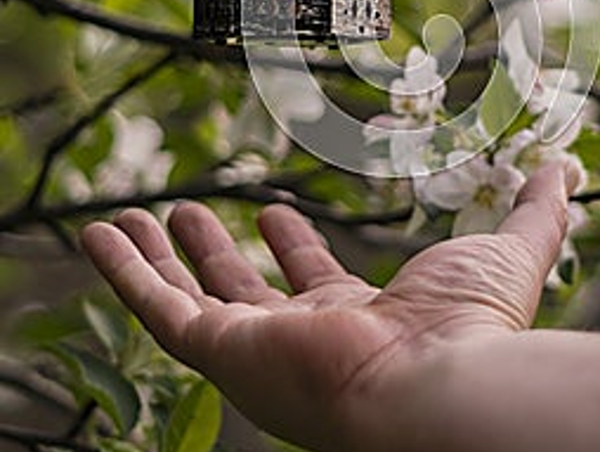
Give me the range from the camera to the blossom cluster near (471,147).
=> The image puts the blossom cluster near (471,147) at a depth of 107.2 cm.
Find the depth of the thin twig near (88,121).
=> The thin twig near (88,121) sits 124.5 cm from the camera.
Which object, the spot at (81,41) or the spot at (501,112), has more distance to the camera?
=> Of the pair the spot at (81,41) and the spot at (501,112), the one farther out is the spot at (81,41).
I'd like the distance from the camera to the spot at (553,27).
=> The camera is separated from the spot at (553,27) by 138.7 cm.
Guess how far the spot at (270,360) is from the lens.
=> By my estimate, the spot at (270,360) is 91.4 cm from the camera.
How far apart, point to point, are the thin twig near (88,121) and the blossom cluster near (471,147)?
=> Taking depth into account, the thin twig near (88,121) and the blossom cluster near (471,147) are 25.5 cm apart.
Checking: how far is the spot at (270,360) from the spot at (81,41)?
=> A string stretched from the spot at (270,360) to the spot at (81,41) would measure 54.8 cm.
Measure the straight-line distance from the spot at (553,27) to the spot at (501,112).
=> The direct distance between the spot at (553,27) and the spot at (501,112) works out to 32.2 cm.
